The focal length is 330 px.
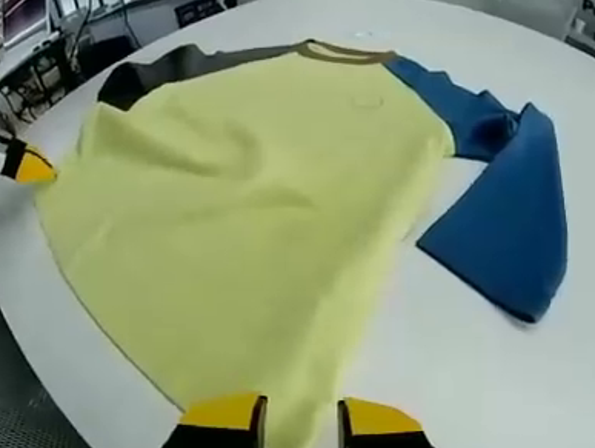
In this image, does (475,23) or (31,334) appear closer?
(31,334)

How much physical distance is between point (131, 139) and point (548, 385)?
0.376 m

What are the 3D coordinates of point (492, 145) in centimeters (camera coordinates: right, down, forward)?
(16.3, -6.9, 23.1)

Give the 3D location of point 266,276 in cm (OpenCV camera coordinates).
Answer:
(-1.7, 2.9, 17.6)

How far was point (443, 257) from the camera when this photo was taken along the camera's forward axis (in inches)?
6.86

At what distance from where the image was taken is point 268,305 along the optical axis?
0.164 m

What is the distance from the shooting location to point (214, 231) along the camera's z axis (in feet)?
0.658

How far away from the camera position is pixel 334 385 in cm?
13.3

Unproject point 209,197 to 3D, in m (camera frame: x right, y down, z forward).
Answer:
(-0.061, -0.019, 0.222)

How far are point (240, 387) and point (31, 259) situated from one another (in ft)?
0.714

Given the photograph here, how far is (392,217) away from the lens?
194 mm

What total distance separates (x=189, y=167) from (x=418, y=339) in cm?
20.8

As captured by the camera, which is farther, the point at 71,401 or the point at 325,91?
the point at 325,91

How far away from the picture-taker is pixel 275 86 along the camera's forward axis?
0.330 meters

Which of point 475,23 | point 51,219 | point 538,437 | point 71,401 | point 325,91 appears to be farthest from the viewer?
point 475,23

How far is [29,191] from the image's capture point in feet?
0.902

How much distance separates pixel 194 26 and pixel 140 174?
60.3 cm

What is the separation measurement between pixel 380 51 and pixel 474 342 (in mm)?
406

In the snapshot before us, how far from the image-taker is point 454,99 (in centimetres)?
28.9

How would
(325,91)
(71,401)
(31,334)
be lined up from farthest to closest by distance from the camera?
(325,91) → (31,334) → (71,401)

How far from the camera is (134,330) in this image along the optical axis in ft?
0.523

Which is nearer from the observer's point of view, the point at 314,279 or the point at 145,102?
the point at 314,279

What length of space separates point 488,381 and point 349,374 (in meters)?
0.071
